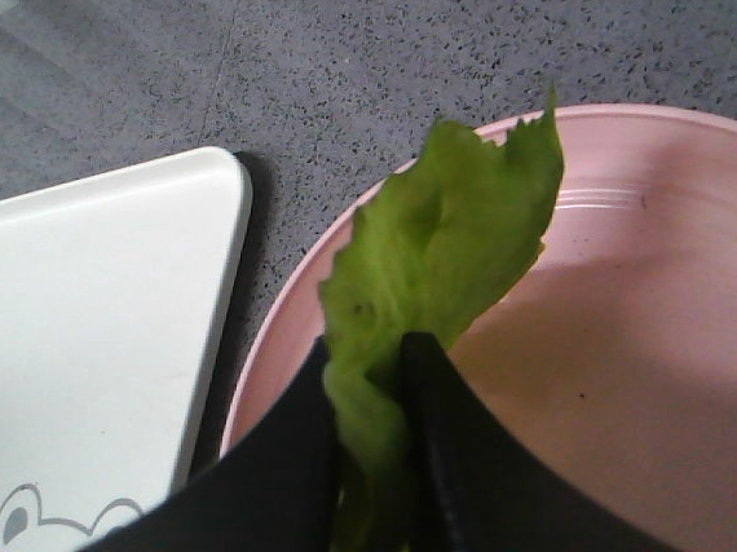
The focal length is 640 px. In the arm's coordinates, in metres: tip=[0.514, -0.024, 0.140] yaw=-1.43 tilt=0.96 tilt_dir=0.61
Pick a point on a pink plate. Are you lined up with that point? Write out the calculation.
Pink plate: pixel (634, 358)
Where the gripper would land, going straight down: (523, 433)
Offset right in the picture ~ 0.033 m
Offset up in the picture ~ 0.018 m
Picture right, in the arm's axes = (cos(yaw), sin(yaw)) = (cos(-1.43), sin(-1.43)) = (0.140, -0.990)
Picture up, in the arm's axes = (-sin(yaw), cos(yaw)) = (0.990, 0.140)
Move = offset right * picture right + offset up * picture up = 0.033 * (0.140, -0.990) + 0.018 * (0.990, 0.140) = (0.022, -0.030) m
Goal = tip + move = (0.514, -0.024) + (0.022, -0.030) = (0.536, -0.054) m
Length of the move = sqrt(0.022**2 + (-0.030)**2) = 0.037 m
Lined up (within 0.02 m)? 0.037 >= 0.02, so no
